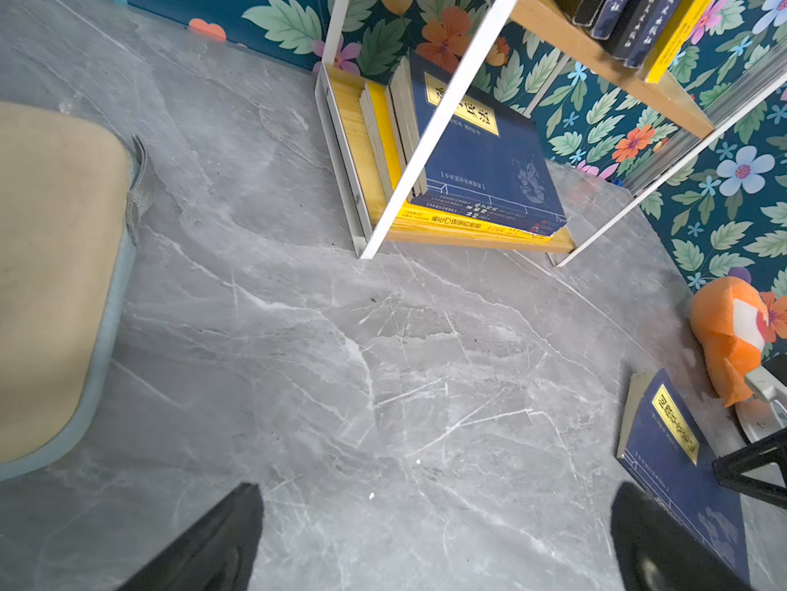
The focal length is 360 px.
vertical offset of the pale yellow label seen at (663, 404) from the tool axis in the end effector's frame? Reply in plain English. The TCP, moving up or down in the gripper's own frame to center on the pale yellow label seen at (663, 404), needs to go 0.194 metres down.
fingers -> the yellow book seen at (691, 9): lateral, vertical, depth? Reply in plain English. The move is 0.140 metres to the right, 0.133 metres up and 0.175 metres forward.
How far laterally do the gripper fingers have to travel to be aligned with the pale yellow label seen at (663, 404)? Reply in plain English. It comes to 0.262 metres to the right.
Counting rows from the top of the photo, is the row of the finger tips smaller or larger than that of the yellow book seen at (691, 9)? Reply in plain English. The row number is larger for the finger tips.
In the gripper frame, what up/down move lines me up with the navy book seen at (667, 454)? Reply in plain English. For the arm to point straight at the navy book seen at (667, 454), its up/down shift in the gripper frame is 0.226 metres down.
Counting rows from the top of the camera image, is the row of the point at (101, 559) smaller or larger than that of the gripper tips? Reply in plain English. The row number is larger for the point at (101, 559).
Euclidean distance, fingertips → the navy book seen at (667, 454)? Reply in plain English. The gap is 0.399 metres.
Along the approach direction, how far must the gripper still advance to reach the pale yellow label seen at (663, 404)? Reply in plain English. 0.250 metres or so.
